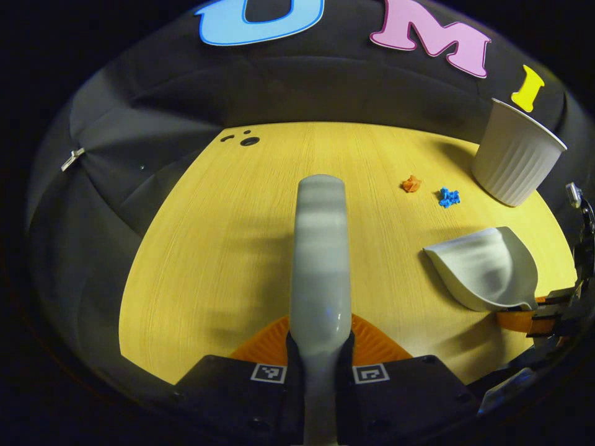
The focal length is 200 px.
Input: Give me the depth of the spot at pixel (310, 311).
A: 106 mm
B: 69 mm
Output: A
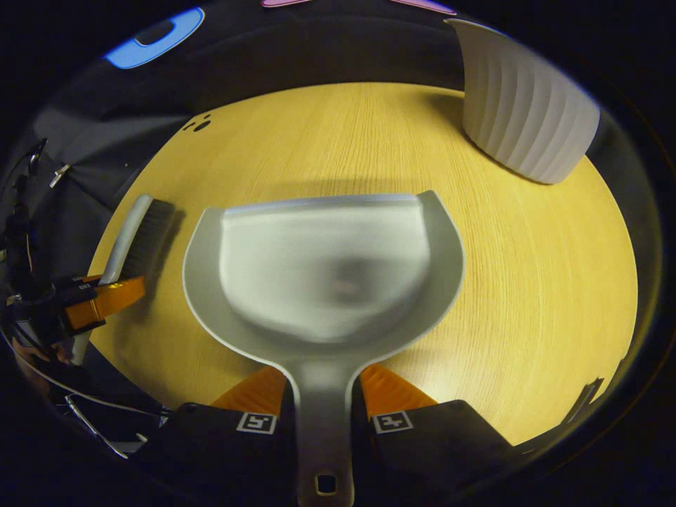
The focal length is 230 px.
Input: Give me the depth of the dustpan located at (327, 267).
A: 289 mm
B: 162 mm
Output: B
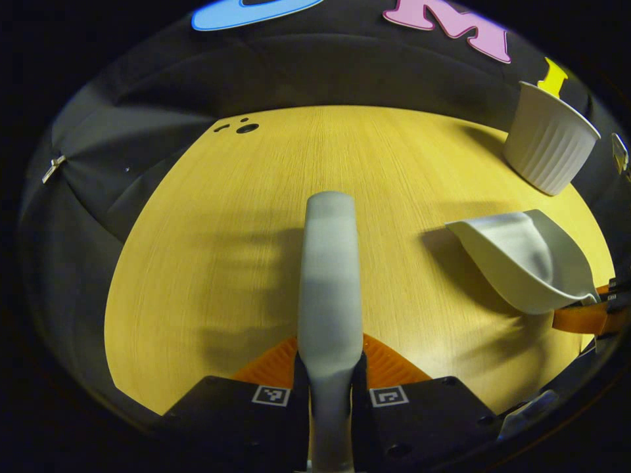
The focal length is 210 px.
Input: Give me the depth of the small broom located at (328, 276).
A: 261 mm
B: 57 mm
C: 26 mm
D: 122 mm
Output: D
